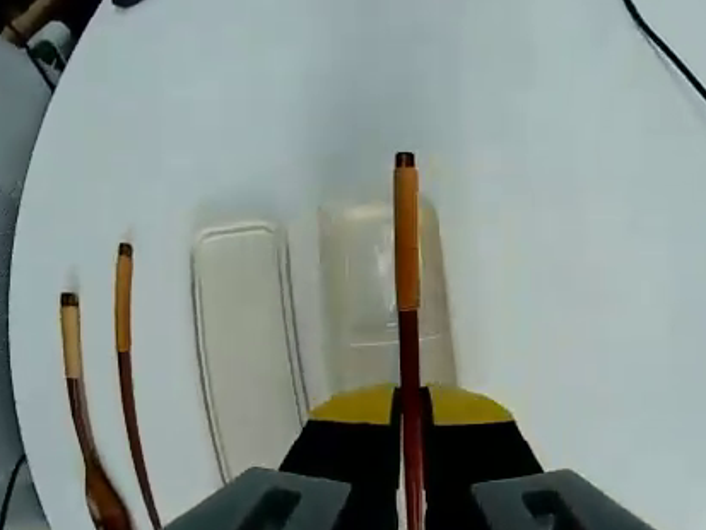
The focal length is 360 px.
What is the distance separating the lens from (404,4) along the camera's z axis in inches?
8.11

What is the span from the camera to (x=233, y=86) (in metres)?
0.20

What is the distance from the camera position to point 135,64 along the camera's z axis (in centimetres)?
22.5

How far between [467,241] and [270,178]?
0.355 feet

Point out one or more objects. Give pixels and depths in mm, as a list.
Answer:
- chopstick (404, 270): 129 mm
- case (382, 296): 163 mm

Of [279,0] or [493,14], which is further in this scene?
[279,0]

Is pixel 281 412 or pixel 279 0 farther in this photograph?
pixel 279 0

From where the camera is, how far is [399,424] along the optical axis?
0.09 meters

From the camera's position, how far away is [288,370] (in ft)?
0.55

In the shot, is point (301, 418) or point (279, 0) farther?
point (279, 0)

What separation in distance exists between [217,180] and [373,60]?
11.8 cm

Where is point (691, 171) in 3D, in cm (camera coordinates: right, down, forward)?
(23.0, -5.8, 16.0)

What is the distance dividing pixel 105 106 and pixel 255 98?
0.476ft

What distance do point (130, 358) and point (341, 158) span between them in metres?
0.17

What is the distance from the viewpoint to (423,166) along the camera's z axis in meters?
0.18

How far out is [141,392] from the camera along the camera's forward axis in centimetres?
17.4

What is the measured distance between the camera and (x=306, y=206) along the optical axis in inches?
7.22

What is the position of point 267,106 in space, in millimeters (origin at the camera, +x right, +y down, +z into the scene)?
(-54, -93, 199)
